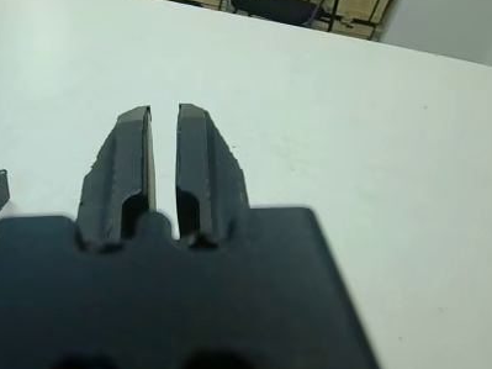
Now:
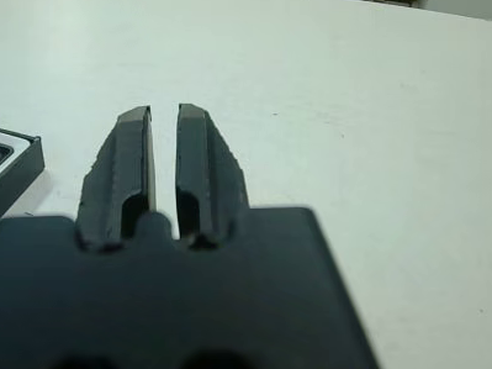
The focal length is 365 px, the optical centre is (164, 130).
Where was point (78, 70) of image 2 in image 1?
[48, 96]
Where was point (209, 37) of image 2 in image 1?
[177, 65]
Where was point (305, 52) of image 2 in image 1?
[266, 83]
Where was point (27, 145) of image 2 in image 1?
out of view
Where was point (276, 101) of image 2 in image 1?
[236, 133]
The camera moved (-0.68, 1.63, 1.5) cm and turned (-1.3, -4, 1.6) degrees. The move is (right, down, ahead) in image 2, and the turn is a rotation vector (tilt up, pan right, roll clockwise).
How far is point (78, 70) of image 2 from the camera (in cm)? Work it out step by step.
Match in image 1: (48, 96)
Lens distortion: small
Corrected for the turn = (48, 96) rotated by (1.3, 4, -1.6) degrees = (74, 91)
Disparity in y = 91 − 70 = 21 px
Pixels from centre = 91 − 130 = -39 px
Depth = (focal length × move down − pixels from centre × move ahead) ÷ disparity = (365 × 1.63 − (-39) × 1.5) ÷ 21 = (594.95 − (-58.5)) ÷ 21 = 653.45 ÷ 21 = 31.1 cm
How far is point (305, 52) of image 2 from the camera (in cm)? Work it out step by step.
Match in image 1: (266, 83)
Lens distortion: small
Corrected for the turn = (266, 83) rotated by (1.3, 4, -1.6) degrees = (293, 70)
Disparity in y = 70 − 52 = 18 px
Pixels from centre = 70 − 130 = -60 px
Depth = (focal length × move down − pixels from centre × move ahead) ÷ disparity = (365 × 1.63 − (-60) × 1.5) ÷ 18 = (594.95 − (-90)) ÷ 18 = 684.95 ÷ 18 = 38.1 cm
